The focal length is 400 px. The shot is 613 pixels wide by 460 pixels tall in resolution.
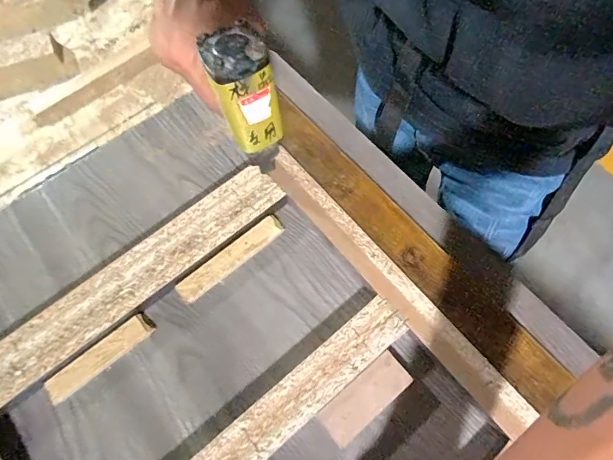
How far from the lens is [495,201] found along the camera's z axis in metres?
0.494

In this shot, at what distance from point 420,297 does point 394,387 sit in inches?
3.11

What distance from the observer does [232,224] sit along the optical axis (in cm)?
38.1

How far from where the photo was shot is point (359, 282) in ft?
1.235

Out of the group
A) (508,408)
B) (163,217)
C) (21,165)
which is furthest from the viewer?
(21,165)

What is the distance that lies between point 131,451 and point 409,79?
455 mm

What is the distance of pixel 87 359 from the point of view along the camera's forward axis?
0.345 m

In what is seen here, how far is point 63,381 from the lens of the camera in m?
0.340

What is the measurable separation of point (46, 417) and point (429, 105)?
48.4cm

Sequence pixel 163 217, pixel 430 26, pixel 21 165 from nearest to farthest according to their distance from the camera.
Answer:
1. pixel 430 26
2. pixel 163 217
3. pixel 21 165

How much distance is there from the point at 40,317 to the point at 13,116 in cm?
26.7

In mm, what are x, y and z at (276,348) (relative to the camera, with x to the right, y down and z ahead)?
(-26, 104, 356)

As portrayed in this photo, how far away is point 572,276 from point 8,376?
139.8 centimetres

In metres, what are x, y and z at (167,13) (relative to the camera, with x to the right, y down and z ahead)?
(-0.103, -0.161, 0.299)

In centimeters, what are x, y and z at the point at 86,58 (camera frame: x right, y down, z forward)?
(-27.7, -21.6, 50.7)

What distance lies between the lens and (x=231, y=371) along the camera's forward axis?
13.63 inches

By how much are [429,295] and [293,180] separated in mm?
167

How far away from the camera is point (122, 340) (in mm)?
352

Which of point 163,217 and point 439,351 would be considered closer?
point 439,351

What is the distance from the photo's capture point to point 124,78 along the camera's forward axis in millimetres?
493

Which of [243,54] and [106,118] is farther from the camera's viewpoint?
[106,118]

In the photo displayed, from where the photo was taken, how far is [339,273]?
1.252 feet

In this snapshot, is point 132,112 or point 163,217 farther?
point 132,112
